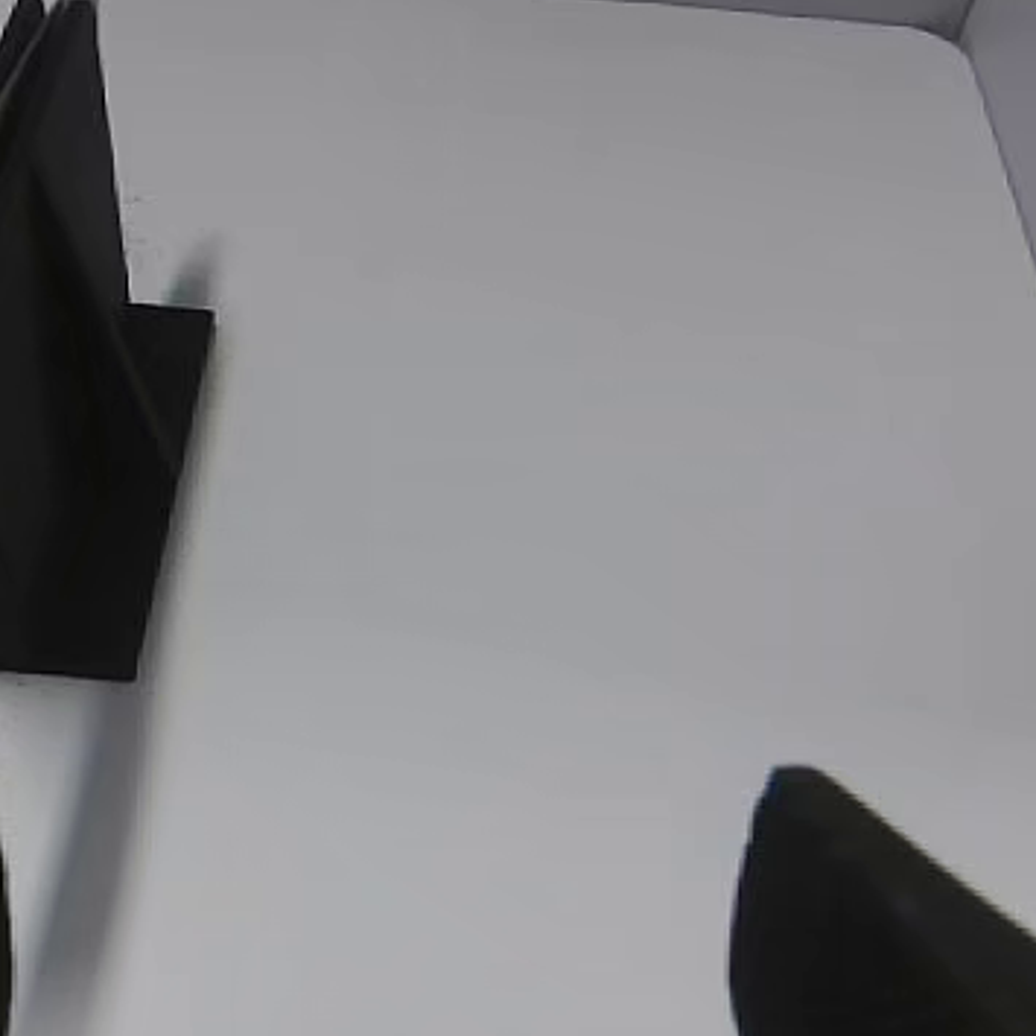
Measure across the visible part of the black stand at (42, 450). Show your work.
Physical size ~ 17.5 cm
Endpoints: (0, 670), (107, 114)
Size in the image = sqrt((107 - 0)**2 + (670 - 114)**2) = 566 px
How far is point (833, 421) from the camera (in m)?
0.493
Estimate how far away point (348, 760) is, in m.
0.402
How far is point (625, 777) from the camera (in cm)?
40.3
